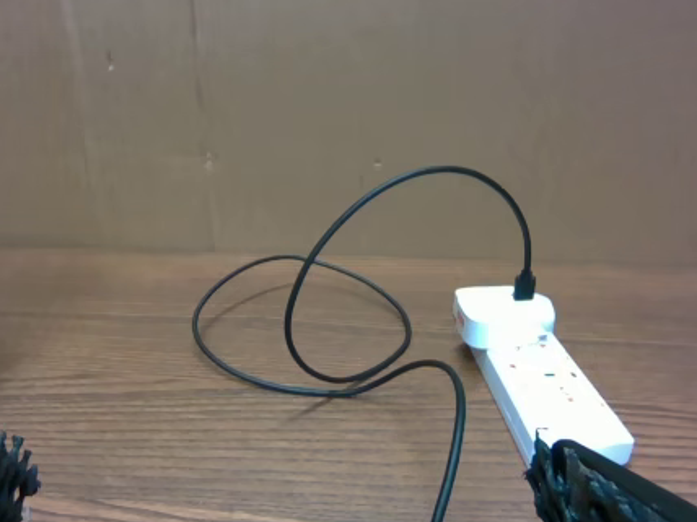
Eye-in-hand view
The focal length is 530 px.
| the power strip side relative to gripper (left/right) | Right |
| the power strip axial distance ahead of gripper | 8.2 inches |
